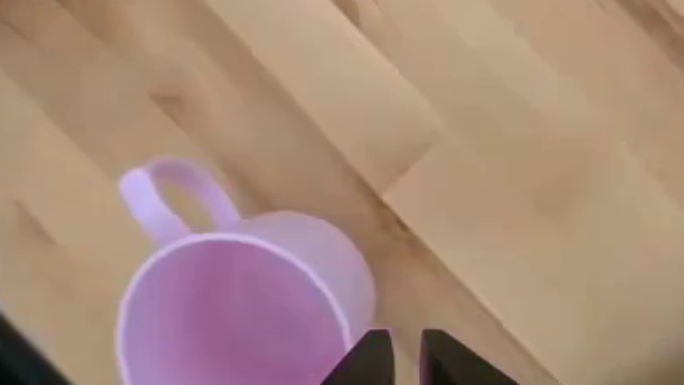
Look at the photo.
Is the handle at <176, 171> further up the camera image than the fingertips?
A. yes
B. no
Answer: A. yes
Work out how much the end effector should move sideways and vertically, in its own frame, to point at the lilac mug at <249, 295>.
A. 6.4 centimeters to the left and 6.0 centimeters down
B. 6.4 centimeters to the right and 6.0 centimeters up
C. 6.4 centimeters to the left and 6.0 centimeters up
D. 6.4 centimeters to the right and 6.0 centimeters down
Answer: A. 6.4 centimeters to the left and 6.0 centimeters down
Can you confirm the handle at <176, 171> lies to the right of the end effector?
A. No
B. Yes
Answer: A. No
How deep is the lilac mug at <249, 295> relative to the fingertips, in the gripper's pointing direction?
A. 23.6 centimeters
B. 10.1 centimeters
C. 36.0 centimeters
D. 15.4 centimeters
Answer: D. 15.4 centimeters
